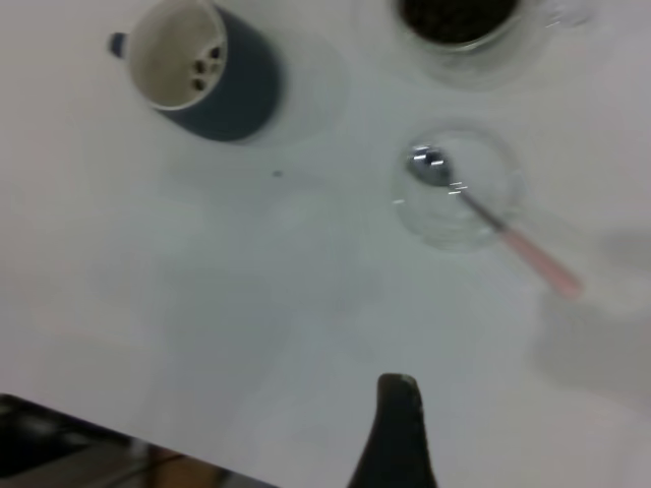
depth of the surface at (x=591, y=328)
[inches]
16.1 inches
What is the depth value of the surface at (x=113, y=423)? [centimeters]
54.5 centimeters
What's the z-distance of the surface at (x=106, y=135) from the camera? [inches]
21.8 inches
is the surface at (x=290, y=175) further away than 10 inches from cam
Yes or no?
Yes
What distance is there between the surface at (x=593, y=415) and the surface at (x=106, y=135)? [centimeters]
44.8 centimeters
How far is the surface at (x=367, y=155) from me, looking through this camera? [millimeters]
468 millimeters
